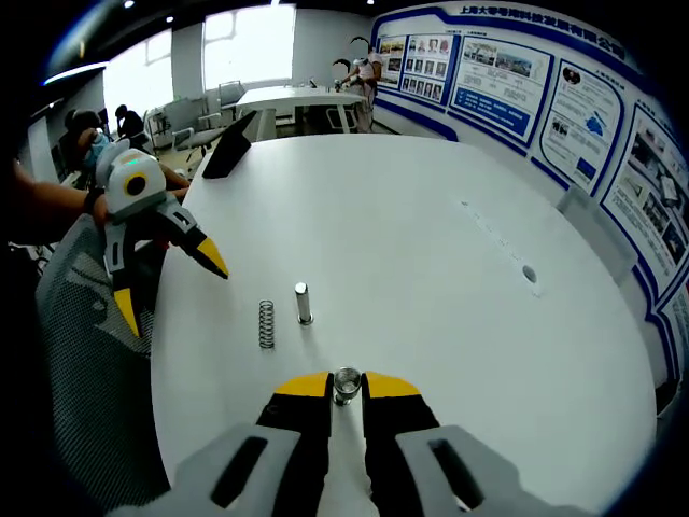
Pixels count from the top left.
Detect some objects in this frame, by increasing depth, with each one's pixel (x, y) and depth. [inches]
1. metal coil spring: [266, 313], 9.1 in
2. white desk: [429, 264], 12.3 in
3. white plastic strip: [522, 267], 13.1 in
4. white desk: [267, 100], 57.4 in
5. gray mesh chair: [183, 116], 62.9 in
6. gray mesh chair: [229, 93], 104.5 in

